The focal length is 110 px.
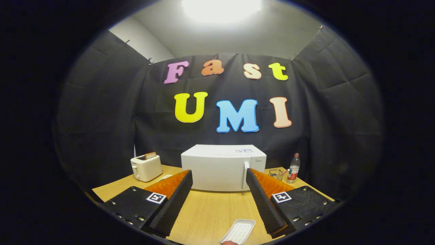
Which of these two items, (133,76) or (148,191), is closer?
(148,191)

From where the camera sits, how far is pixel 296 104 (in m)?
0.79

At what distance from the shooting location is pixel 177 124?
35.66 inches

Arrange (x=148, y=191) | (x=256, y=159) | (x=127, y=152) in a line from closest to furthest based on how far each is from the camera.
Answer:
(x=148, y=191) < (x=256, y=159) < (x=127, y=152)

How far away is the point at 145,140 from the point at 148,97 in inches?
19.17

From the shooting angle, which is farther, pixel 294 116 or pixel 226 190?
pixel 294 116

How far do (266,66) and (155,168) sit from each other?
1382 mm

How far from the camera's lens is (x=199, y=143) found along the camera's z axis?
883 mm

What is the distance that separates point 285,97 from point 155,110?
46.79 inches

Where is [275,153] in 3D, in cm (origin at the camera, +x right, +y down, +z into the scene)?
(43.0, 24.1, 77.7)

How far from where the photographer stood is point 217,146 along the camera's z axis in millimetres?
684

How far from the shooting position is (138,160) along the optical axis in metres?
0.47

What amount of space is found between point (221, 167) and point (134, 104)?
1.04 metres

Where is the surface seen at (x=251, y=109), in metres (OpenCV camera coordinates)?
(0.255, -0.163, 0.871)

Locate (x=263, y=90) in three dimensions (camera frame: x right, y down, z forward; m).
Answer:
(0.376, -0.360, 0.880)

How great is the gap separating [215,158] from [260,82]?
0.84m

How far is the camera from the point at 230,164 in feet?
1.50

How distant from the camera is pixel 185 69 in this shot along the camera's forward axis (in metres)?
0.98

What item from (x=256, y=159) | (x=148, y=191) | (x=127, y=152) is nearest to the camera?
(x=148, y=191)

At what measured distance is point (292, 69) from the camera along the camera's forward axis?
2.814 ft

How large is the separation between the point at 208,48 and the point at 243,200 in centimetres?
282.4

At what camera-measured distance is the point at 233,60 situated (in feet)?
3.16

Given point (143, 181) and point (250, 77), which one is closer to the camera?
point (143, 181)
